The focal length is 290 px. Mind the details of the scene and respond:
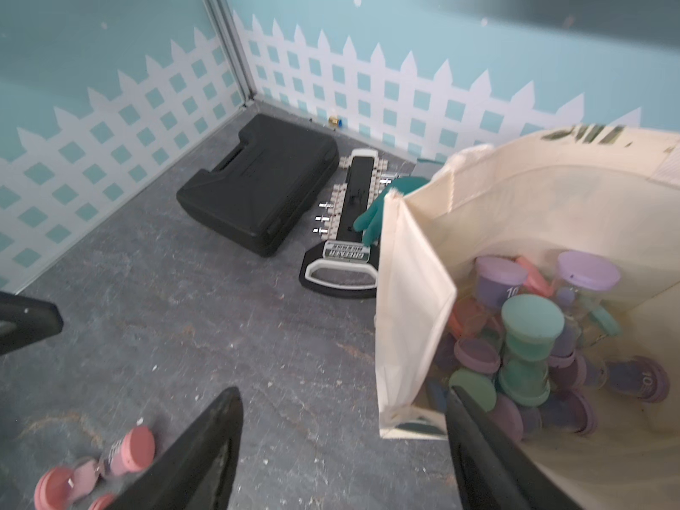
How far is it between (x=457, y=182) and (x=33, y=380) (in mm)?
591

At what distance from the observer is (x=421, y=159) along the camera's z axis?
524 millimetres

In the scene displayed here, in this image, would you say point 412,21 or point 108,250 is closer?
point 412,21

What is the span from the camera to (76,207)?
1.898 feet

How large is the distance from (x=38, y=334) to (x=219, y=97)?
28.47 inches

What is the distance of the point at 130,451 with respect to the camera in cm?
31.7

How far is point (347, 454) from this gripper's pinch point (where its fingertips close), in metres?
0.280

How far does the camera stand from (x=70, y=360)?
16.52 inches

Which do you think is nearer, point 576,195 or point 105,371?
point 576,195

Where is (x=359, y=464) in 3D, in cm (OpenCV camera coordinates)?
(2.2, 21.5, 32.0)

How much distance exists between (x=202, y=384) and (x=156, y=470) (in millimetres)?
363

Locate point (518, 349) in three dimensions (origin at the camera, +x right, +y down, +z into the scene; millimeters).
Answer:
(154, 76, 245)

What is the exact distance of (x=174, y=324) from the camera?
43.0cm

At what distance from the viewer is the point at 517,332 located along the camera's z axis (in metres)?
0.232

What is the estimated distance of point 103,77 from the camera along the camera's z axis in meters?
0.525

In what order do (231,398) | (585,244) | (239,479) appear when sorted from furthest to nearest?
1. (239,479)
2. (585,244)
3. (231,398)

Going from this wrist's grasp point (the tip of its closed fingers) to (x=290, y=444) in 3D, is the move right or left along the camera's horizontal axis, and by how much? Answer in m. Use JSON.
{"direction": "left", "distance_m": 0.059}

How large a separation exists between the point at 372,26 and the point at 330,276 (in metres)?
0.384

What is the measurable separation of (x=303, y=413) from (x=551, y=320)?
0.279 metres

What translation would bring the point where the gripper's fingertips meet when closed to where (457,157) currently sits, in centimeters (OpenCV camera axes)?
(7.2, -10.6, 8.1)

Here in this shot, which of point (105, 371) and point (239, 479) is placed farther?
point (105, 371)

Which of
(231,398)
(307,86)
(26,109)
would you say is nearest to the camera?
(231,398)

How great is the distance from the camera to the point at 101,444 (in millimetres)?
360

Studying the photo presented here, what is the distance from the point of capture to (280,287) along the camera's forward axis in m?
0.442

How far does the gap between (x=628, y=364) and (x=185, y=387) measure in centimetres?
52.5

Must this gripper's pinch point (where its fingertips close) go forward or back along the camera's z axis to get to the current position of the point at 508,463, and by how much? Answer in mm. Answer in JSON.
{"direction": "back", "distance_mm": 29}

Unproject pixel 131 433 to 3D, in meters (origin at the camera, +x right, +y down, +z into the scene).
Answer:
(-0.233, 0.186, 0.329)
